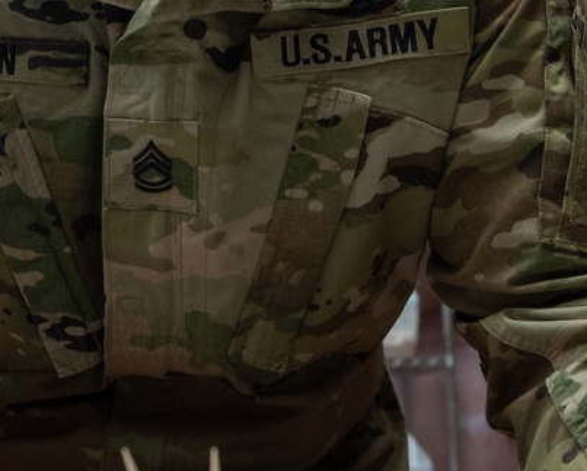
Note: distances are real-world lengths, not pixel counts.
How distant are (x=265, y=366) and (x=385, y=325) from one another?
0.14 m

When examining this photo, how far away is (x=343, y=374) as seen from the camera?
1.17 m

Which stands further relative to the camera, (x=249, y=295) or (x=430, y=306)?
(x=430, y=306)

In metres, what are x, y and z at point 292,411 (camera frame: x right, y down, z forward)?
(0.00, 0.15, 1.14)

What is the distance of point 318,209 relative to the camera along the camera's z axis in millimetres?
1090

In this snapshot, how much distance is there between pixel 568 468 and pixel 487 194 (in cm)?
24

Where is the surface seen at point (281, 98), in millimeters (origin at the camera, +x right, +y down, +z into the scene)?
(-10, -113, 1070)

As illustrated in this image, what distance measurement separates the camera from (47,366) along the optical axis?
1.09m

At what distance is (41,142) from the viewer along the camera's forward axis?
1049 mm

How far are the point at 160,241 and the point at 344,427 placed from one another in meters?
0.28

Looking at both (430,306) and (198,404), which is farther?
(430,306)

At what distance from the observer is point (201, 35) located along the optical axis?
41.3 inches

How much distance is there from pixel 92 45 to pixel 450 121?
302 mm

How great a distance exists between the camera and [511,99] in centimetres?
106

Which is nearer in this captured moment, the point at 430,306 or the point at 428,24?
the point at 428,24

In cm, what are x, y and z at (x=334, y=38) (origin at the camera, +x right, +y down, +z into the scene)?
(3, -16, 108)

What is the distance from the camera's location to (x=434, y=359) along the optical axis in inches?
165

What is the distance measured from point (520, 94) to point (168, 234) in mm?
307

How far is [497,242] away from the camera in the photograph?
103cm

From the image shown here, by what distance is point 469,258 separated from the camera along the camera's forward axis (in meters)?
1.06

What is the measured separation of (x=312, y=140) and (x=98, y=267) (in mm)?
208
